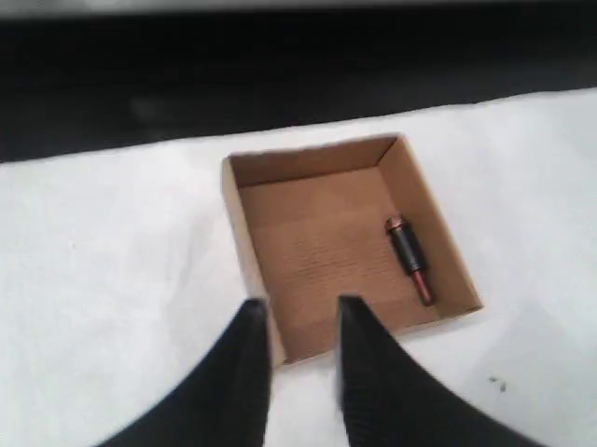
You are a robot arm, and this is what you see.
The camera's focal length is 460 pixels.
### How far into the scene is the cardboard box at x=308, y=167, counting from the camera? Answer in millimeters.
349 millimeters.

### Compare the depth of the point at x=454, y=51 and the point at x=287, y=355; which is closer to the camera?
The point at x=287, y=355.

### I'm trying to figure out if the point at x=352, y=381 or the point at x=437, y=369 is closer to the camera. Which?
The point at x=352, y=381.

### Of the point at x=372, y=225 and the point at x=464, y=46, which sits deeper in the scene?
The point at x=464, y=46.

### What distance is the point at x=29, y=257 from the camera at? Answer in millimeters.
304 millimeters.

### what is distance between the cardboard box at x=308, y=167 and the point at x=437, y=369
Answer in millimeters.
170 millimeters.

